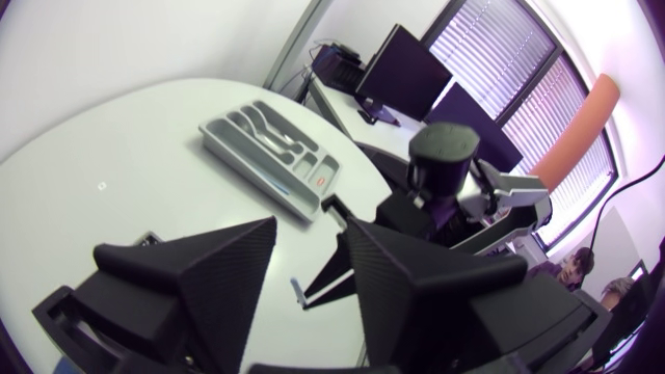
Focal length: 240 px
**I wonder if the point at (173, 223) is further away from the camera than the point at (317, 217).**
No

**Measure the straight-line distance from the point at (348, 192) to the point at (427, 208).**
50.2 centimeters

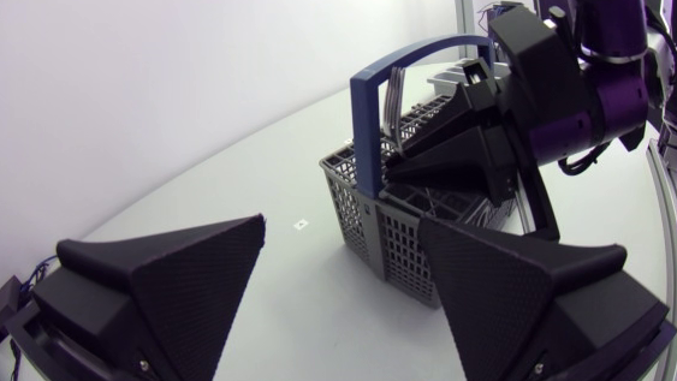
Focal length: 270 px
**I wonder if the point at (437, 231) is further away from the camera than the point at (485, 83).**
No

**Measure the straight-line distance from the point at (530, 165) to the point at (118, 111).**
67.0 centimeters

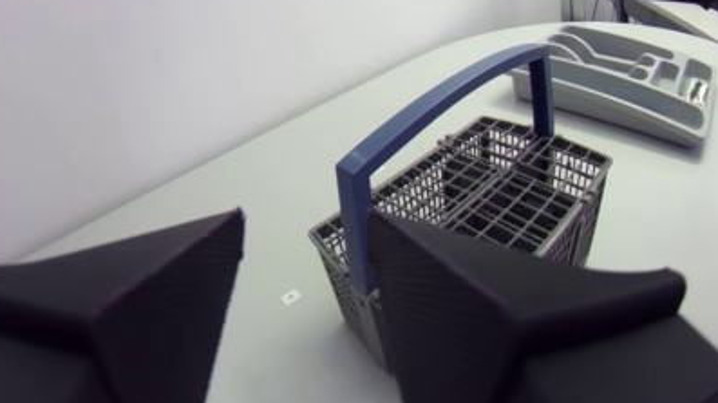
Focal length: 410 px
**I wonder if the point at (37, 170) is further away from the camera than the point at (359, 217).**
Yes

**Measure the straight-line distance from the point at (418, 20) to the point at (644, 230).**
70.7 centimeters

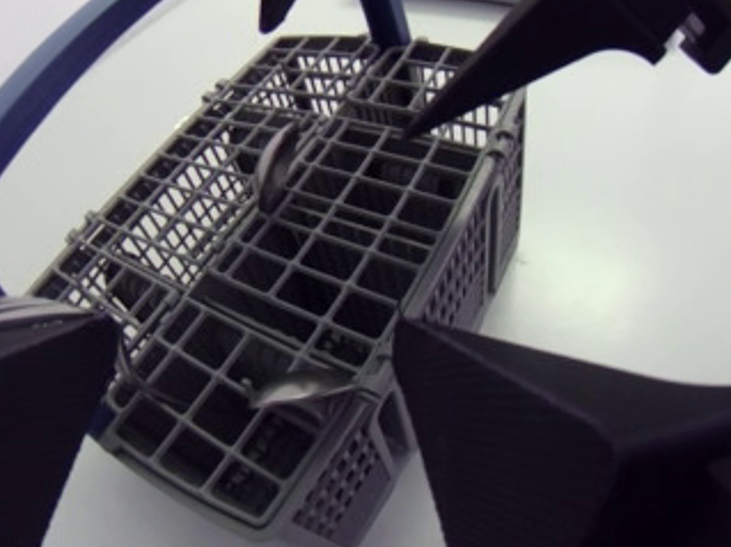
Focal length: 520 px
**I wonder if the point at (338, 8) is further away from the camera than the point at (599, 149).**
Yes

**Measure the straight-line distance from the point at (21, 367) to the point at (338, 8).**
56.7 centimeters

